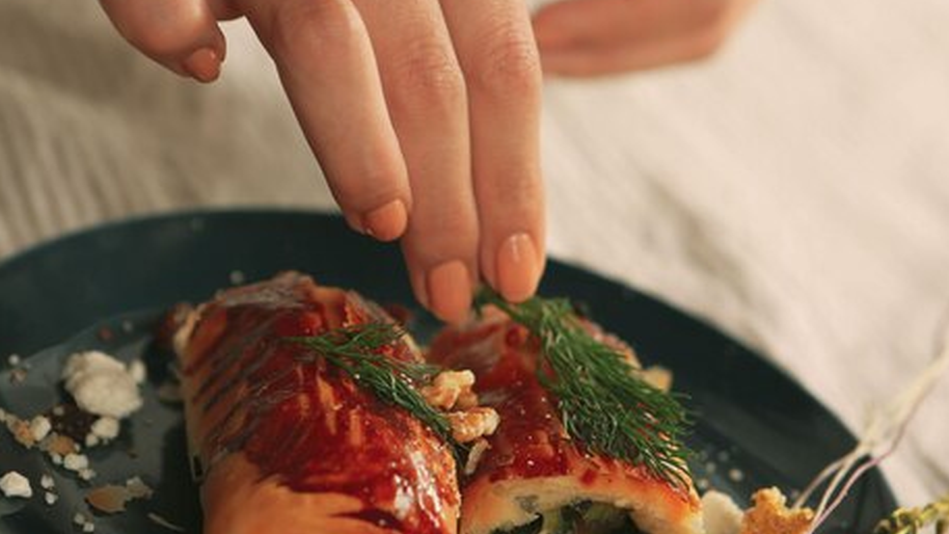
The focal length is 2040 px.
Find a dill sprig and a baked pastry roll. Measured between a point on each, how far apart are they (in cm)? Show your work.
Dill sprig: pixel (603, 391), depth ~ 54.6 cm
Baked pastry roll: pixel (312, 472), depth ~ 49.4 cm
Gap across the image ~ 7.6 cm
Depth gap = 54.6 - 49.4 = 5.2 cm
Distance = sqrt(gap across the image**2 + depth gap**2) = sqrt(7.6**2 + 5.2**2) = 9.2 cm
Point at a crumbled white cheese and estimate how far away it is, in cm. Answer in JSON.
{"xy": [102, 385], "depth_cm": 54.9}
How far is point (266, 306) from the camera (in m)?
0.55
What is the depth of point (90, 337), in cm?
57.7
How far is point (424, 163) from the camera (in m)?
0.53
